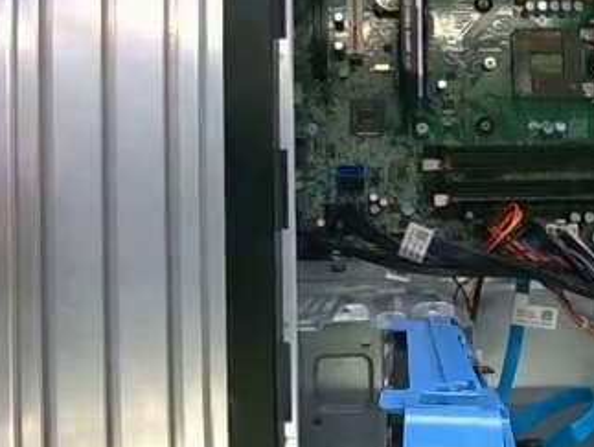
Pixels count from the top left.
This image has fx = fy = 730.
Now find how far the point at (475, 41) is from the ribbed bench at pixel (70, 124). Somewhere around 25.8 centimetres.
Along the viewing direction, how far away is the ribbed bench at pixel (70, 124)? 48.0 centimetres, roughly.
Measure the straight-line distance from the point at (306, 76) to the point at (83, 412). About 25.2 centimetres.
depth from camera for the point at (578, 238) The point at (578, 238) sits about 39.0 centimetres away.
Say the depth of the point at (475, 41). That's 43.3 centimetres.
